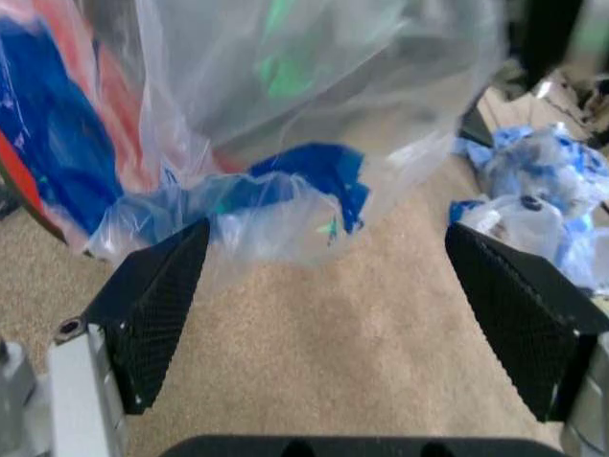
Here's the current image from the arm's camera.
How far back from the lens is the spot at x=262, y=411?
1) 25.3 inches
2) 38.8 inches
3) 16.5 inches
Answer: 3) 16.5 inches
What distance separates the spot at x=419, y=323 from the camera?
1) 13.9 inches
2) 4.2 inches
3) 25.4 inches
4) 7.6 inches
Answer: 3) 25.4 inches
For the log: distance between the spot at x=500, y=416 and the spot at x=309, y=354?
1) 2.2 inches
2) 17.4 inches
3) 4.3 inches
4) 8.7 inches
Answer: 2) 17.4 inches
What's the camera depth reading for the spot at x=500, y=416?
1) 15.1 inches
2) 25.0 inches
Answer: 2) 25.0 inches
